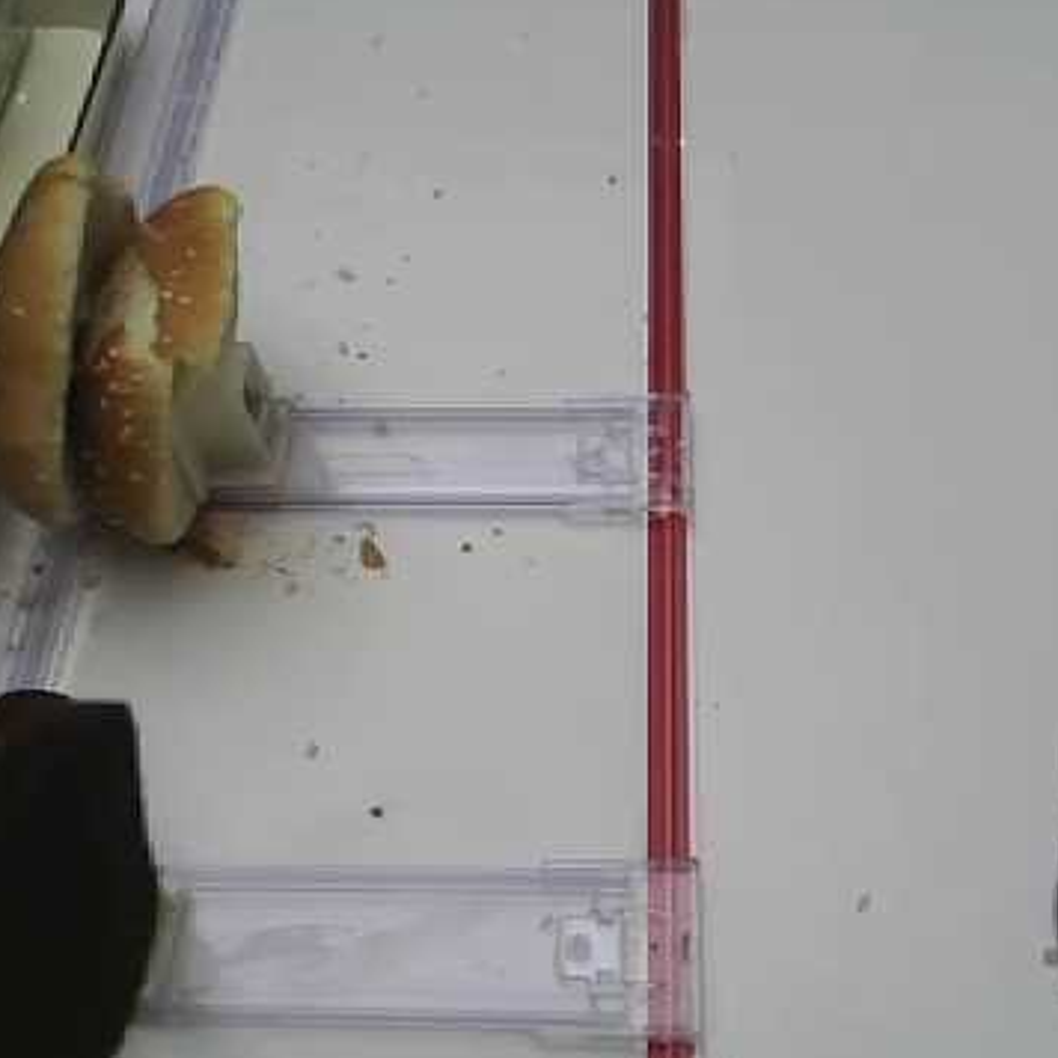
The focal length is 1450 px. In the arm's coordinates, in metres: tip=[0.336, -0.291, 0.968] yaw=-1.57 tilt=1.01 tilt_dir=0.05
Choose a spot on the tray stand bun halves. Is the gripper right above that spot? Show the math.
Tray stand bun halves: pixel (105, 358)
Spot straight below the gripper: below the image
Gap right in the image: about -0.125 m
Gap up in the image: about 0.164 m
Image right, in the arm's axes = (cos(yaw), sin(yaw)) = (cos(-1.57), sin(-1.57)) = (0.001, -1.000)
Image up, in the arm's axes = (-sin(yaw), cos(yaw)) = (1.000, 0.001)
Move = gap right * image right + gap up * image up = -0.125 * (0.001, -1.000) + 0.164 * (1.000, 0.001) = (0.164, 0.125) m
New position = tip + move = (0.336, -0.291) + (0.164, 0.125) = (0.500, -0.166) m
Distance to move = sqrt(0.164^2 + 0.125^2) = 0.206 m
Lined up (within 0.02 m)? 0.206 >= 0.02, so no
